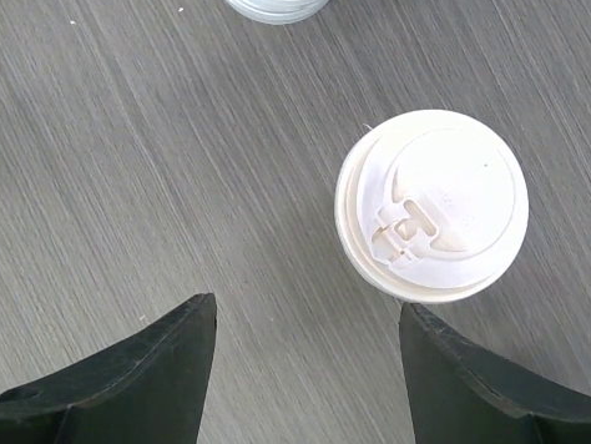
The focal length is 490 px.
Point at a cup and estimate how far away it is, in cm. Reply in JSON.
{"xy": [433, 201], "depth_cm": 21.7}
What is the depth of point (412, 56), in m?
0.34
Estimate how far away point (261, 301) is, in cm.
32.6
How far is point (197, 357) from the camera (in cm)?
12.8
